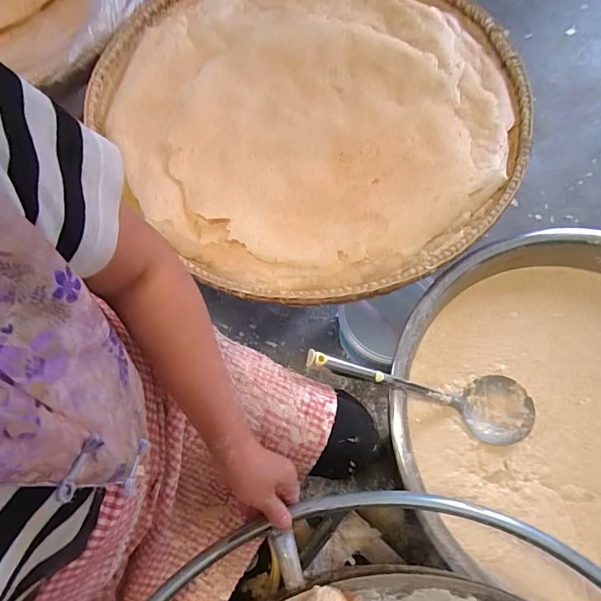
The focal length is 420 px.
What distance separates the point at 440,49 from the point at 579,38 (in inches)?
30.93

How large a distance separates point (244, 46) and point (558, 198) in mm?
884

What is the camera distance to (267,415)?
0.518 m

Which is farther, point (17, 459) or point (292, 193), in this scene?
point (292, 193)

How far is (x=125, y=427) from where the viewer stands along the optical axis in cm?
30.7

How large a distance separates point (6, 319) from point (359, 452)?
0.437m

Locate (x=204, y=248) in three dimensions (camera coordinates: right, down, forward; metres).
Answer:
(-0.159, -0.085, 0.695)

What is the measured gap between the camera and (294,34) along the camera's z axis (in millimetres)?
847

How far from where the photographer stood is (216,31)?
0.892m

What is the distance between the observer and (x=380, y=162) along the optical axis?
751mm

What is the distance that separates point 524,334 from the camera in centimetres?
71.4

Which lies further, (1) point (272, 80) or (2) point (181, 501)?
(1) point (272, 80)

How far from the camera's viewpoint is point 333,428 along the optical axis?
1.766 feet

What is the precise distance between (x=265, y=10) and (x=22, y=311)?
0.885 m

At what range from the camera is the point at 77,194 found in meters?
0.291

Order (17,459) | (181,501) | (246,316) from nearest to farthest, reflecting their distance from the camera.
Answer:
1. (17,459)
2. (181,501)
3. (246,316)

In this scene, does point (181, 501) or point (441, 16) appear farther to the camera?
point (441, 16)

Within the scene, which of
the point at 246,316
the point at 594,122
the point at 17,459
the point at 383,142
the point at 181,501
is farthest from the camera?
the point at 594,122

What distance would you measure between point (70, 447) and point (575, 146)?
141.0 centimetres

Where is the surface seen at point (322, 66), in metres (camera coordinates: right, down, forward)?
(0.040, -0.447, 0.827)

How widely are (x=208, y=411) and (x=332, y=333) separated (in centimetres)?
67.4

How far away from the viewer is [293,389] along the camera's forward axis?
545mm

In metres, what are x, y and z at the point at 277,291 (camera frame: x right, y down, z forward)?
(-0.037, -0.012, 0.650)
